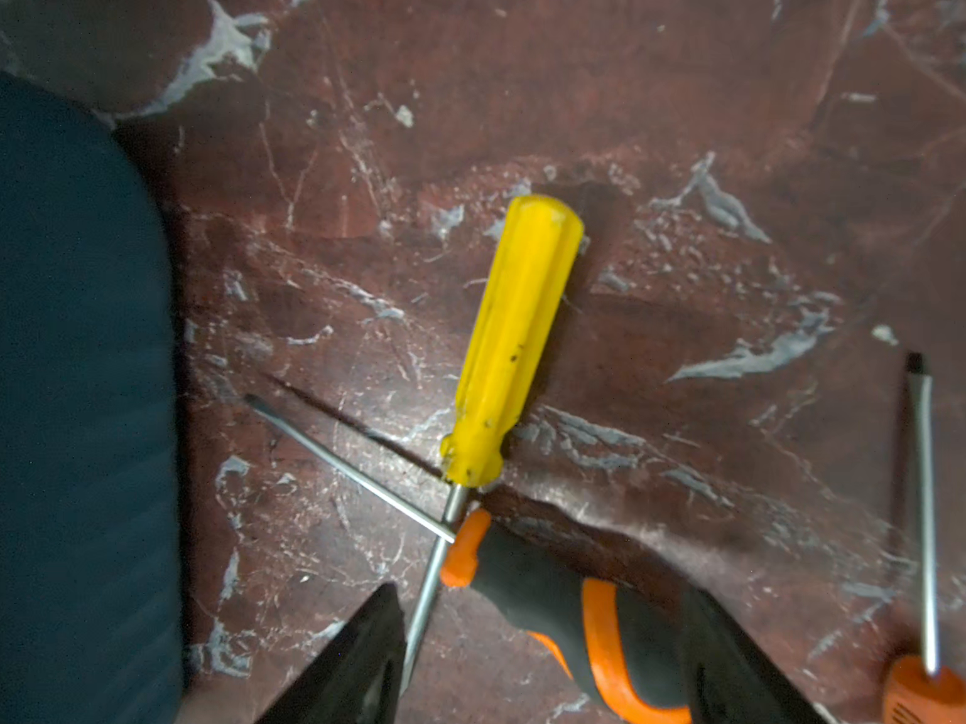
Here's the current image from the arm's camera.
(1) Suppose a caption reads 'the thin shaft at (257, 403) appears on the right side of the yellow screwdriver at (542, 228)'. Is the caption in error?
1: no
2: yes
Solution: 2: yes
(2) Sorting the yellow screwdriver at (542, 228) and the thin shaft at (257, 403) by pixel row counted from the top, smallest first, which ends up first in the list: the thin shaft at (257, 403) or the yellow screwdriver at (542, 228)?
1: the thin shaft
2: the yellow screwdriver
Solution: 2: the yellow screwdriver
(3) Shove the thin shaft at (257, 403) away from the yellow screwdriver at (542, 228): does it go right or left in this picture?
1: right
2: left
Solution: 2: left
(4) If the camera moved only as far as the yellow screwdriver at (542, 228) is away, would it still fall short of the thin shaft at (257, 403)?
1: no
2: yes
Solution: 2: yes
